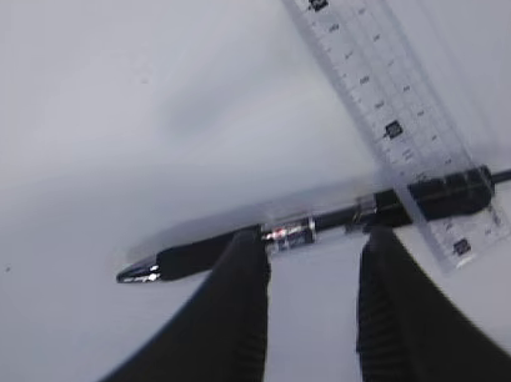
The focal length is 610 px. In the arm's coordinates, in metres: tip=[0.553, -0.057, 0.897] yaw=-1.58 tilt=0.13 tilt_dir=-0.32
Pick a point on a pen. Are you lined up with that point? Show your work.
Pen: at (319, 220)
Going straight down, the gripper lands at: (291, 103)
Offset right in the image ≈ 0.009 m
Offset up in the image ≈ -0.042 m
Image right, in the arm's axes = (cos(yaw), sin(yaw)) = (cos(-1.58), sin(-1.58)) = (-0.009, -1.000)
Image up, in the arm's axes = (-sin(yaw), cos(yaw)) = (1.000, -0.009)
Move = offset right · image right + offset up · image up = 0.009 · (-0.009, -1.000) + (-0.042) · (1.000, -0.009) = (-0.042, -0.009) m
Target = tip + move = (0.553, -0.057) + (-0.042, -0.009) = (0.511, -0.066) m
Distance to move = √((-0.042)² + (-0.009)²) = 0.043 m
Lined up (within 0.02 m)? 0.043 ≥ 0.02, so no
